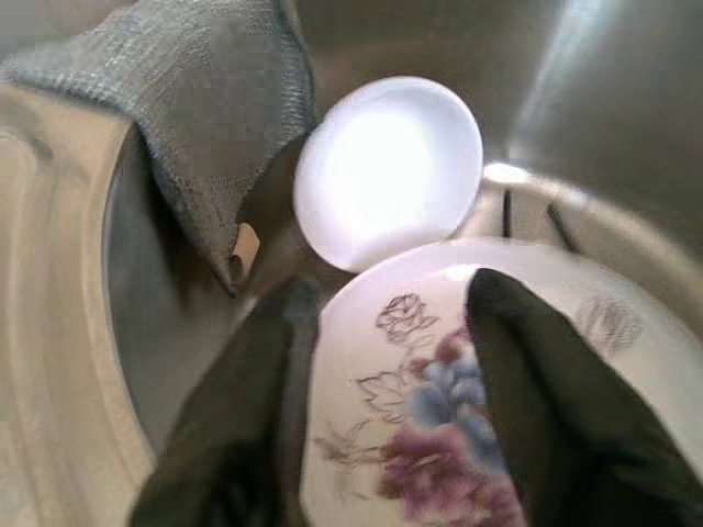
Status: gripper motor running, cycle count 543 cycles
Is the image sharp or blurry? Rather blurry
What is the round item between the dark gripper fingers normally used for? It is normally used for serving or holding food.
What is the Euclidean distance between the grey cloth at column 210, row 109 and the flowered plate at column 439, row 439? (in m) 0.169 m
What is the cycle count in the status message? 543 cycles
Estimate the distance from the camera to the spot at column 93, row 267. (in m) 0.118 m
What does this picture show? Dark gripper fingers are over a white plate with a floral pattern, next to a small white dish and a grey cloth in what looks like a metal sink.
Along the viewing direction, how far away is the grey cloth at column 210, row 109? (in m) 0.186 m
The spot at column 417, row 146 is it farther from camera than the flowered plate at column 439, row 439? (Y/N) Y
